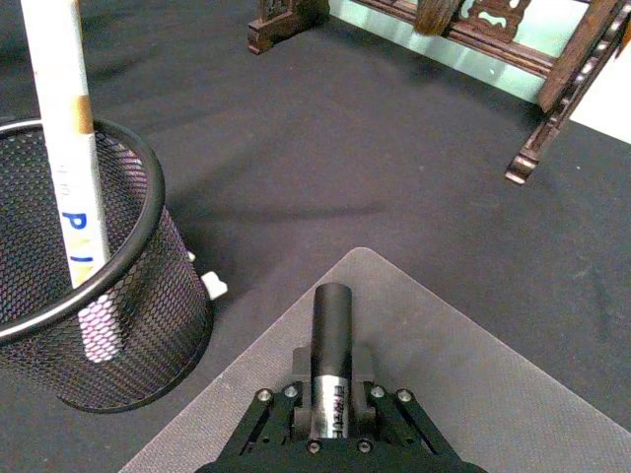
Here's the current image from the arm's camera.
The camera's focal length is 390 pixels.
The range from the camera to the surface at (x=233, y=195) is 253 mm.
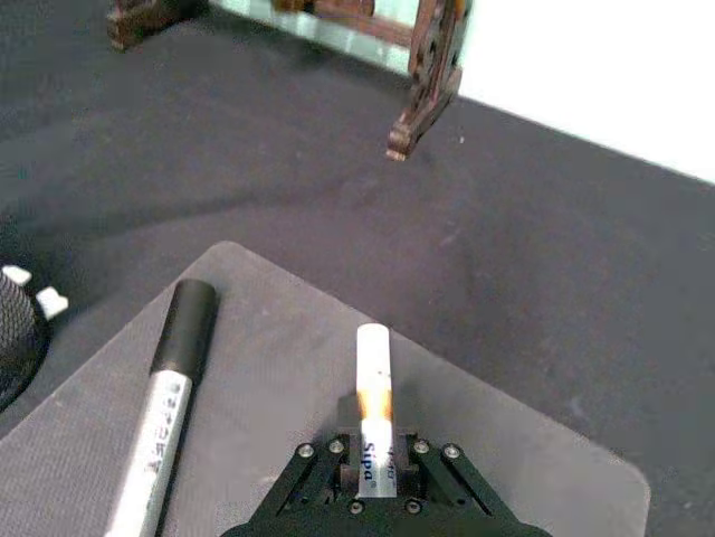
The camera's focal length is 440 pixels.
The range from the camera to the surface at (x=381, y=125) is 312 mm.
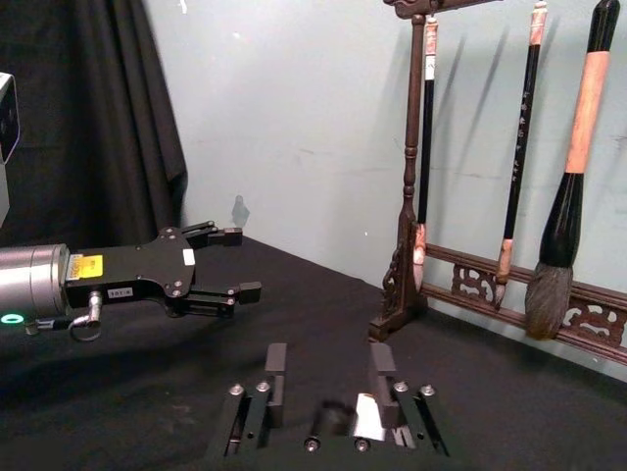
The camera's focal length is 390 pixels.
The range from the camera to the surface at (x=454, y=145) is 423 mm.
